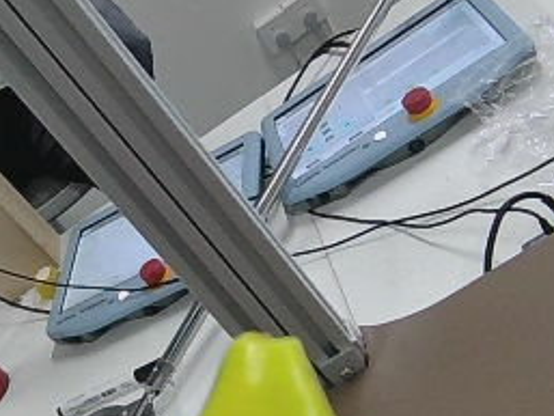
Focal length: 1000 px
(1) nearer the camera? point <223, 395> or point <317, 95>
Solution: point <223, 395>
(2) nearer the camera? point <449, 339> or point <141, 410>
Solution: point <449, 339>
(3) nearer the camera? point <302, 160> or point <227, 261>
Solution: point <227, 261>
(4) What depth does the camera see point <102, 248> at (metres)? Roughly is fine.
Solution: 1.23
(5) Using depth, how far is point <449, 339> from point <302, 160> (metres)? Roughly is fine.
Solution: 0.46
